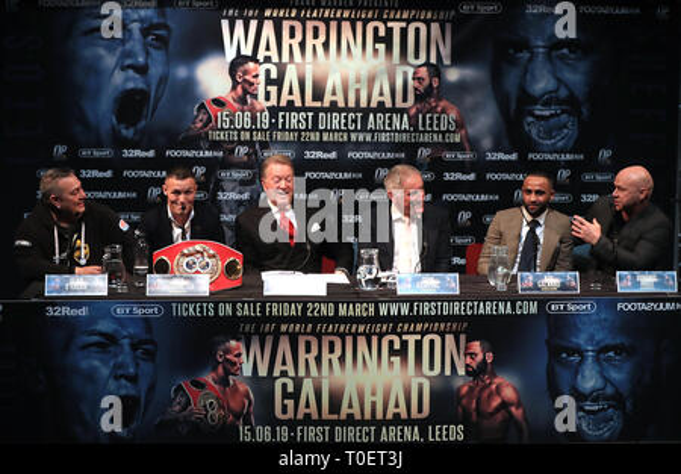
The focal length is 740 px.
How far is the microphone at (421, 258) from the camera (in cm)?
395.0
